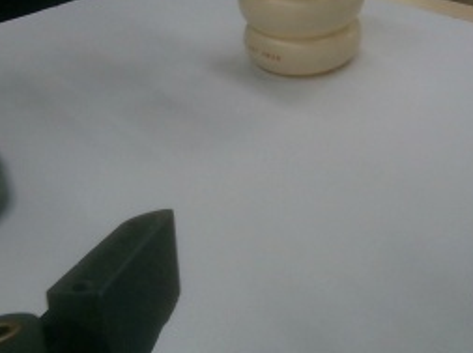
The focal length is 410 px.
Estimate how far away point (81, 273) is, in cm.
7.1
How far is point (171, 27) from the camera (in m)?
0.43
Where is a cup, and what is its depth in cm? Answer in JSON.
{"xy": [301, 28], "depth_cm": 31.0}
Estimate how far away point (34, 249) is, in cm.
22.8
